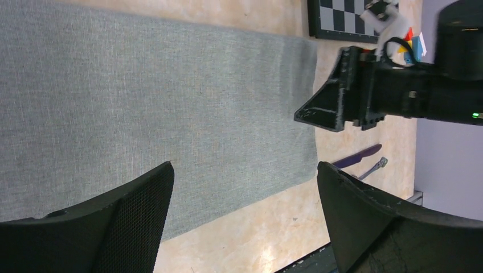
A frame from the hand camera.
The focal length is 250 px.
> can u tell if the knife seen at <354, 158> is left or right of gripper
right
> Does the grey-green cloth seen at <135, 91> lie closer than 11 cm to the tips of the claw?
No.
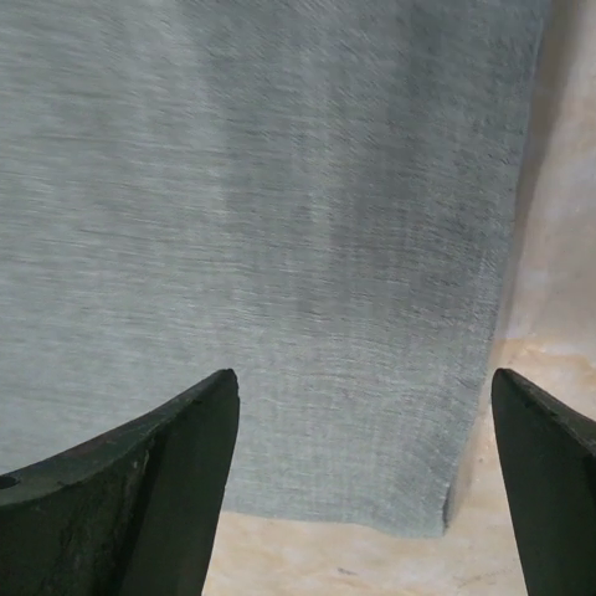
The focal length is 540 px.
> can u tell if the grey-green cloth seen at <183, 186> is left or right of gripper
left
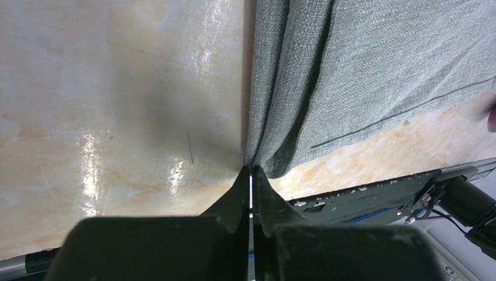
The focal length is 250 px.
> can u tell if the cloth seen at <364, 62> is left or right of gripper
right
